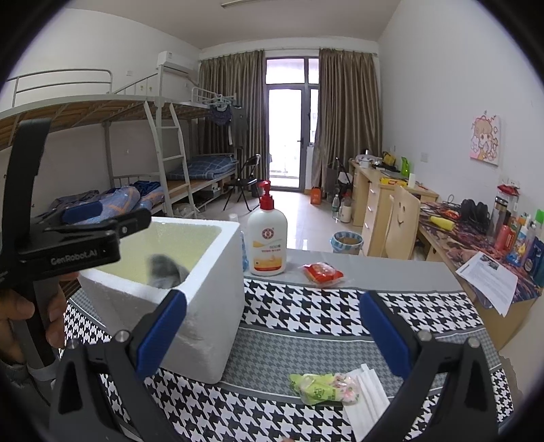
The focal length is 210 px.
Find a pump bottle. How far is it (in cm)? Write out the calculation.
Pixel: (267, 245)
Edge pixels: (247, 228), (287, 228)
Span in the image = 287 - 247 = 40 px
Actual span ≈ 7.7 cm
Depth = focal length · actual span / span in the image = 210 · 7.7 / 40 = 40.4 cm
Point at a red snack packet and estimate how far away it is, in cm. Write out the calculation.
Pixel: (323, 272)
Edge pixels: (306, 275), (338, 270)
Span in the image = √((338 - 306)² + (275 - 270)²) = 32 px
Actual span ≈ 6.6 cm
Depth = focal length · actual span / span in the image = 210 · 6.6 / 32 = 43.3 cm
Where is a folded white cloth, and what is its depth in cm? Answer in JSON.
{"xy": [367, 398], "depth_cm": 17.3}
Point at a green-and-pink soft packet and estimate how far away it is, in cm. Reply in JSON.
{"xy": [323, 388], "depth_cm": 18.2}
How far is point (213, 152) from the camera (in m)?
3.643
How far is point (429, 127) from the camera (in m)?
1.324
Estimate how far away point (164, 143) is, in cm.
282.7
